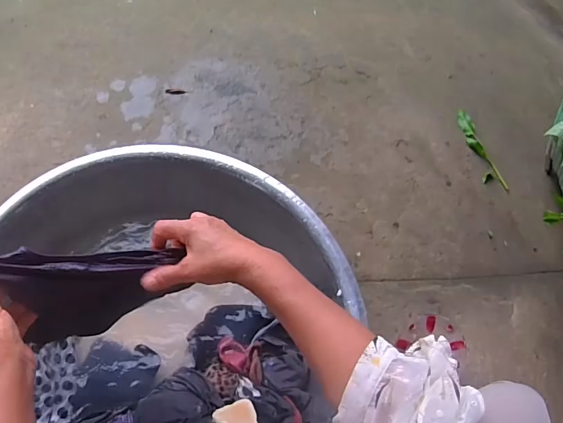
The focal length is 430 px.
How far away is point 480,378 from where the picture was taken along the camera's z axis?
2.729 feet

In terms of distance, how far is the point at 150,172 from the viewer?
690mm

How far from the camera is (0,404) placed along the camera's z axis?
29.0 cm

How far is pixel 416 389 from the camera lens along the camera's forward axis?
1.040 feet

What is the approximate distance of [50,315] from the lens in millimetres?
450

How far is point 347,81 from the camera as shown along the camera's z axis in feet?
3.898

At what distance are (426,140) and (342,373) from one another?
92.4 cm

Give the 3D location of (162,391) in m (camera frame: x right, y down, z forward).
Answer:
(-0.179, 0.286, 0.615)

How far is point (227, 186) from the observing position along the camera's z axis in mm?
700

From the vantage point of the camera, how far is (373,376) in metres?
0.338

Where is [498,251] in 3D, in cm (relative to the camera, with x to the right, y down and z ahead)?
(58.1, 7.9, 101.4)

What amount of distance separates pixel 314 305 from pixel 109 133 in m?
0.773

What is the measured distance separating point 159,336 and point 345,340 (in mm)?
430

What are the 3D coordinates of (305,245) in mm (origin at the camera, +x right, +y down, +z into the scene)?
(39, 53, 677)

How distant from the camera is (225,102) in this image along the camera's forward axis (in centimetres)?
106.3
